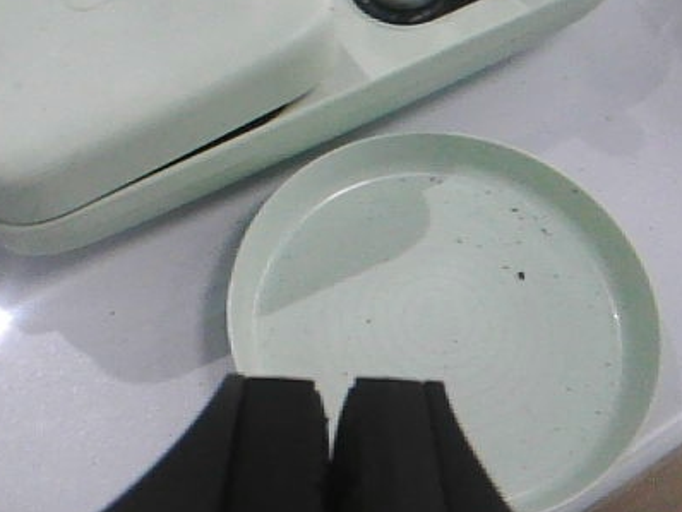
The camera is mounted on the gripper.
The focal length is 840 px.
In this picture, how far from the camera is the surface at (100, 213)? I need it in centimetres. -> approximately 33.8 cm
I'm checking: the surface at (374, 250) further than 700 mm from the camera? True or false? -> false
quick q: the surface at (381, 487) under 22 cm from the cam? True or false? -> true
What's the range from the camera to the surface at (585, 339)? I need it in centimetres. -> approximately 37.2 cm
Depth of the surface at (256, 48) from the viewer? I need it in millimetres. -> approximately 324 mm
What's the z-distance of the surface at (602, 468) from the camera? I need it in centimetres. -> approximately 33.2 cm
